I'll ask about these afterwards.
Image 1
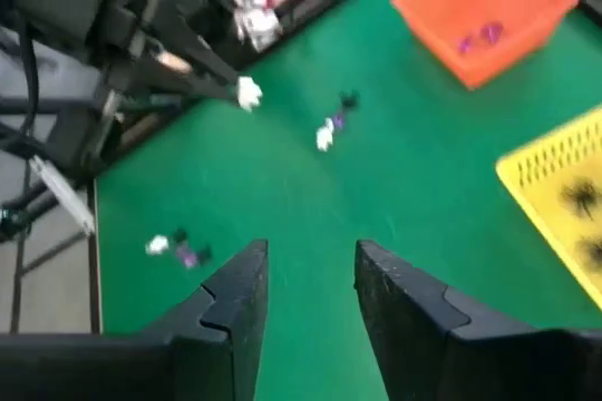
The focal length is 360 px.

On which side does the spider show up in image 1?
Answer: Right.
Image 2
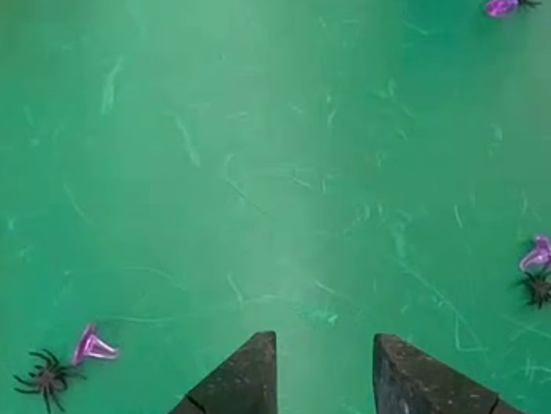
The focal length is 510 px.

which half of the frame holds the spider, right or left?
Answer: Left.
